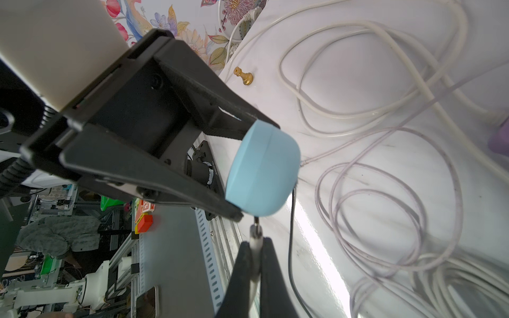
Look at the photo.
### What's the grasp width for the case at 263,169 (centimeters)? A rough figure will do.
3 cm

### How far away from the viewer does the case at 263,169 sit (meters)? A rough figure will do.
0.07 m

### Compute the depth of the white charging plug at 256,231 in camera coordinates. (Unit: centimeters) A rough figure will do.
9 cm

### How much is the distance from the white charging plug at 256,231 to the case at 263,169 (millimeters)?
32 mm

